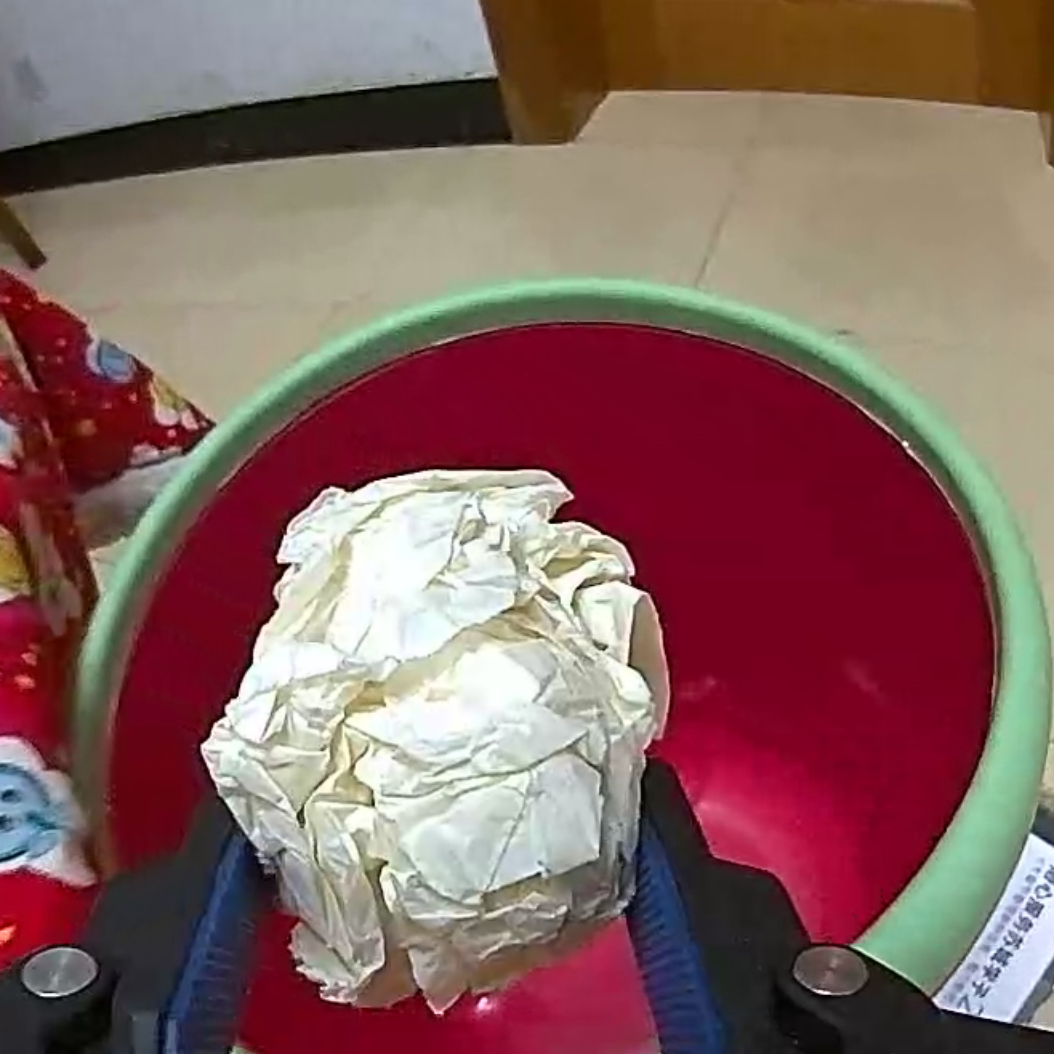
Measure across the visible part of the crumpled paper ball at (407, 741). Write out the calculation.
True span ≈ 5.1 cm
Opposite edges: (238, 821), (657, 625)
Span in pixels = √((657 - 238)² + (821 - 625)²) = 463 px
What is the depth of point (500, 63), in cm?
149.9
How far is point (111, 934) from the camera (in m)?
0.081
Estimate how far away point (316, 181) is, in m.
1.711
